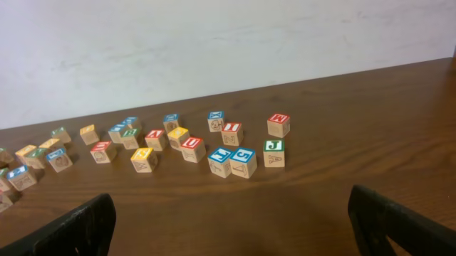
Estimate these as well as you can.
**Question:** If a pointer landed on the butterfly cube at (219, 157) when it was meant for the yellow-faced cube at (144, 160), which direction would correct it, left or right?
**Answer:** Left.

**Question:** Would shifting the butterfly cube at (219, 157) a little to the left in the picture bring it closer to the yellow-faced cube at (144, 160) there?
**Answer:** Yes.

